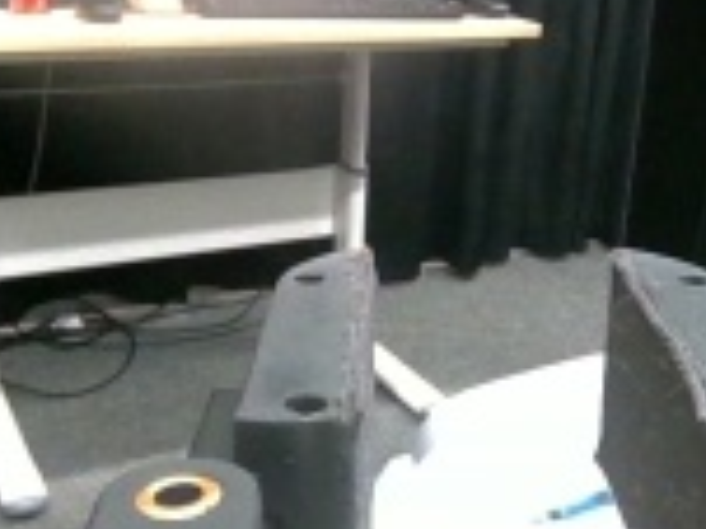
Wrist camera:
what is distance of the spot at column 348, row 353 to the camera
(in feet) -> I'd say 0.3 feet.
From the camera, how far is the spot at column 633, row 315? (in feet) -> 0.3 feet from the camera.
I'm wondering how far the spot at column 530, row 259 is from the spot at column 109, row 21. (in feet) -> roughly 5.1 feet
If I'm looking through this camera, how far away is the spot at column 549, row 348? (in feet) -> That's 7.3 feet.
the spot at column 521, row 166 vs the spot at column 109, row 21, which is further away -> The spot at column 521, row 166 is farther.
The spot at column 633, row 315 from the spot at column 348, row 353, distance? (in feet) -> 0.1 feet
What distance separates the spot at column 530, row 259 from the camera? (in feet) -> Estimated at 8.9 feet.
